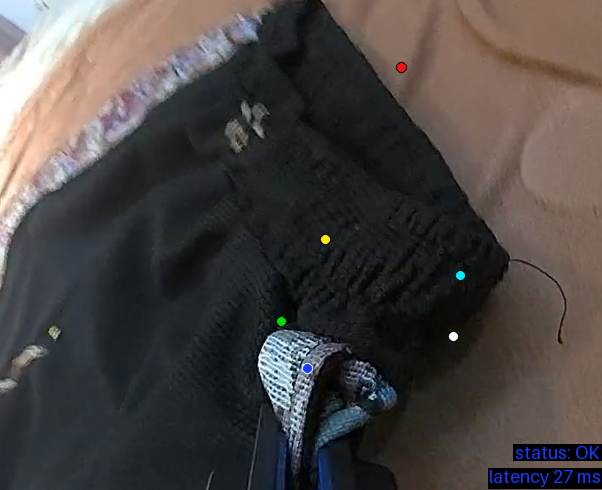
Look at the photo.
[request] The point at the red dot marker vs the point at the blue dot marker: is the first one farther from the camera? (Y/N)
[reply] Y
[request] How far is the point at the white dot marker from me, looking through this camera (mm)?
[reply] 133
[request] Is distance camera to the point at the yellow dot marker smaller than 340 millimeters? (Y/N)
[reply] Y
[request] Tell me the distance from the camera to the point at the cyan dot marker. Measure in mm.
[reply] 121
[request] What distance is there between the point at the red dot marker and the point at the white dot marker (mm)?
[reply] 113
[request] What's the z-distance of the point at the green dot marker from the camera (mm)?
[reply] 140
